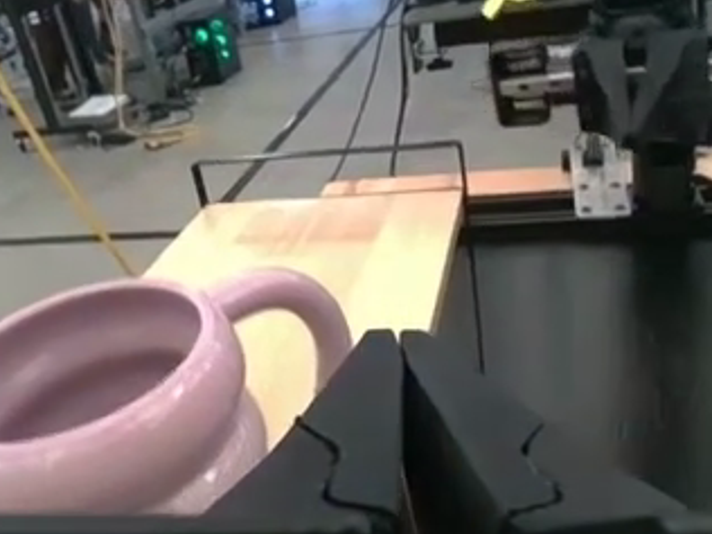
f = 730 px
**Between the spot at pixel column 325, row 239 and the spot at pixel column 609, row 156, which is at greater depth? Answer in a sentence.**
In terms of distance to the camera, between the spot at pixel column 325, row 239 and the spot at pixel column 609, row 156 the larger belongs to the spot at pixel column 609, row 156.

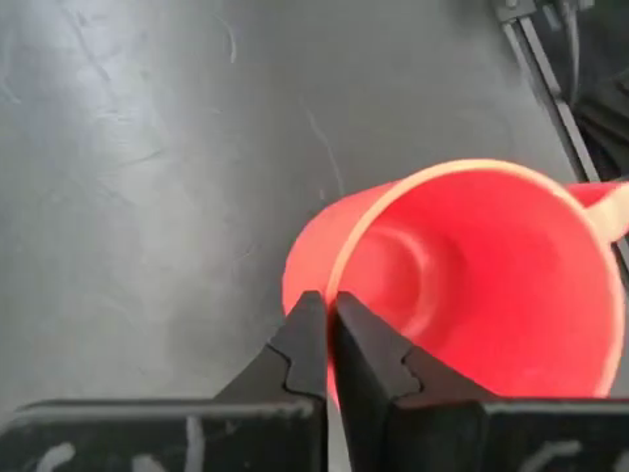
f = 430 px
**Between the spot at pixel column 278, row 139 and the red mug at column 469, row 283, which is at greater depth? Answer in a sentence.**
In terms of distance to the camera, between the spot at pixel column 278, row 139 and the red mug at column 469, row 283 the larger belongs to the spot at pixel column 278, row 139.

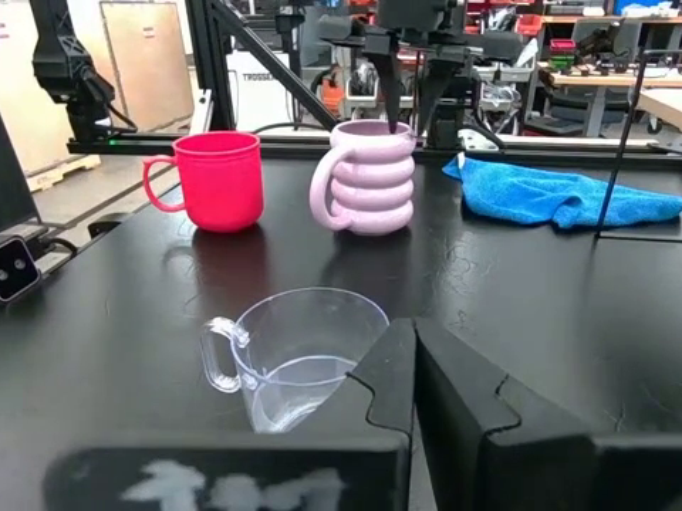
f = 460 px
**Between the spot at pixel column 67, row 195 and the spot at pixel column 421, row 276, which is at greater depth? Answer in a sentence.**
In terms of distance to the camera, between the spot at pixel column 67, row 195 and the spot at pixel column 421, row 276 the larger belongs to the spot at pixel column 67, row 195.

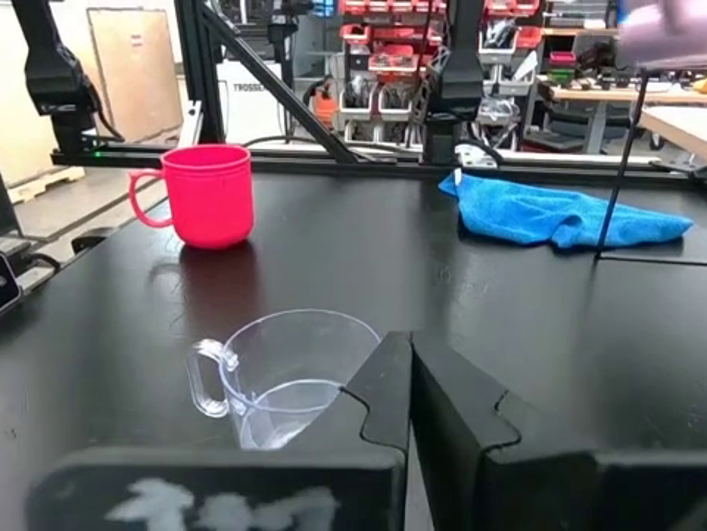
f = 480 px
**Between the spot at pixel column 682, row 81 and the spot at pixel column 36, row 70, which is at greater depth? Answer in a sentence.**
In terms of distance to the camera, between the spot at pixel column 682, row 81 and the spot at pixel column 36, row 70 the larger belongs to the spot at pixel column 682, row 81.

